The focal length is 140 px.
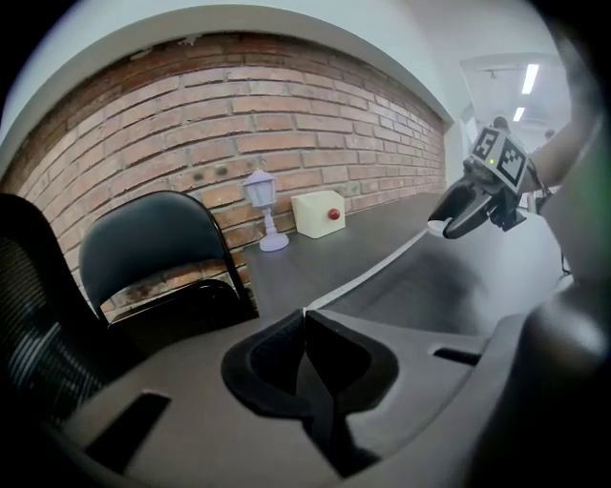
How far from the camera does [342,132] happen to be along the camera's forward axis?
435 millimetres

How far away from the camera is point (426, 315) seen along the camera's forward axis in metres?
0.120

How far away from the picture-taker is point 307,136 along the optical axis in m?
0.389

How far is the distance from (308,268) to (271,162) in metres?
0.309

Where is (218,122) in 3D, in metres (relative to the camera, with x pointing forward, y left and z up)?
(0.273, 0.220, 0.306)

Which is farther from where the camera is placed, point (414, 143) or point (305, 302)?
point (414, 143)

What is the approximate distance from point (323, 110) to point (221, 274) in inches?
24.30

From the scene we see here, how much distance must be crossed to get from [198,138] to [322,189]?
1.272 feet

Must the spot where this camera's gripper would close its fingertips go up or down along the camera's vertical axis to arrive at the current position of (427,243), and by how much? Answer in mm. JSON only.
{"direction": "up", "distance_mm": 49}

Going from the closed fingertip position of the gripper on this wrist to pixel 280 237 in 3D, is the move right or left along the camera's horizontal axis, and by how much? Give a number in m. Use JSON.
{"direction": "left", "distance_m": 0.067}

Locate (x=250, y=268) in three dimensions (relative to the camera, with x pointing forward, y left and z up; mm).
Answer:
(279, 108, -55)

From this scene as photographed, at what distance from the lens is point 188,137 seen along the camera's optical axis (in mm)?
252

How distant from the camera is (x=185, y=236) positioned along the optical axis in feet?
0.924

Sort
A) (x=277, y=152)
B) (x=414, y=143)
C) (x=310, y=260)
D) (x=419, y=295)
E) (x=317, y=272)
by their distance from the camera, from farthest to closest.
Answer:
(x=414, y=143) → (x=277, y=152) → (x=310, y=260) → (x=317, y=272) → (x=419, y=295)

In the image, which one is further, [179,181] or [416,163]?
[416,163]

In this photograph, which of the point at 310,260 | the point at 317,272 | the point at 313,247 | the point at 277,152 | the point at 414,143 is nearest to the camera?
the point at 317,272

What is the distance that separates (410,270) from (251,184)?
0.334 metres

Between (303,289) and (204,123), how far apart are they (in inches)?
17.66

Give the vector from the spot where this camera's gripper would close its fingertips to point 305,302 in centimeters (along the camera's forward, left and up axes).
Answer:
(6.6, 0.7, -2.6)

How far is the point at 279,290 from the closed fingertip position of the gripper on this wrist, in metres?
0.108

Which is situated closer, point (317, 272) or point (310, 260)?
point (317, 272)

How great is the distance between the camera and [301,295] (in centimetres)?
18.8

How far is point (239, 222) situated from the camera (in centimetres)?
37.1

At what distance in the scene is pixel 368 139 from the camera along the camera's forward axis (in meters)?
0.493

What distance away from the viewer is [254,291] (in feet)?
0.695

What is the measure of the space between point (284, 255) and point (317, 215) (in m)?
0.126

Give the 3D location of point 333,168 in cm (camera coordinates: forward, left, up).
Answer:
(45.9, -10.2, 25.3)
